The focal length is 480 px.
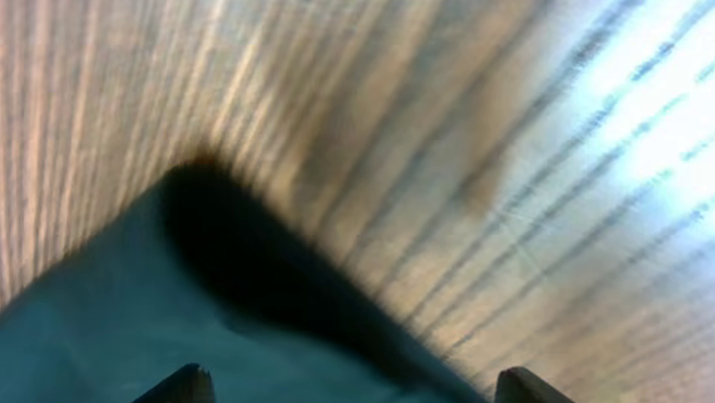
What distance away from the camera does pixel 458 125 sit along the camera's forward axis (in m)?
0.097

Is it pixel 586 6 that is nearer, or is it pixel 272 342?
pixel 586 6

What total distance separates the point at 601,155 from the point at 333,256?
66mm

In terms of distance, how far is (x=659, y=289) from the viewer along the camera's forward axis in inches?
4.46

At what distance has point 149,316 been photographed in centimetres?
15.7

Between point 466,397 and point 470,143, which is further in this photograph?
point 466,397

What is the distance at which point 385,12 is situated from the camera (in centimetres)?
8.5

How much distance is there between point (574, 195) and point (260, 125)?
68 millimetres

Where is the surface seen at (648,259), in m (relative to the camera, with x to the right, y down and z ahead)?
(0.066, 0.013, 0.108)

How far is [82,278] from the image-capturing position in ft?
0.497

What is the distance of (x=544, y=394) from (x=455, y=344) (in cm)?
6.2

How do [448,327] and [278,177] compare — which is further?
[448,327]

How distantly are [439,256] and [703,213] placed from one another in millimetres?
56

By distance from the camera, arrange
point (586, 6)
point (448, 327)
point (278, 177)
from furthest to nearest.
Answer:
point (448, 327), point (278, 177), point (586, 6)

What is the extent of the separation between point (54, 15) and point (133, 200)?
0.155 feet

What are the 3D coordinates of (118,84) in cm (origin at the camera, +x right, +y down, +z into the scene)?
(-5.2, -2.5, 10.4)

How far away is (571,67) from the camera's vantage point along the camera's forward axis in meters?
0.086

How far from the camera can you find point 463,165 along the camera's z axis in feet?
0.334

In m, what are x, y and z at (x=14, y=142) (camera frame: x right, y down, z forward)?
(-0.087, -0.015, 0.121)

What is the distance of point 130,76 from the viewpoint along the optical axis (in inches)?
4.04

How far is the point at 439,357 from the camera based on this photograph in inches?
5.69

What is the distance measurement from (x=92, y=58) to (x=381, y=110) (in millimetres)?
62

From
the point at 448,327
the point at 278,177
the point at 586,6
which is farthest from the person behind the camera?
the point at 448,327
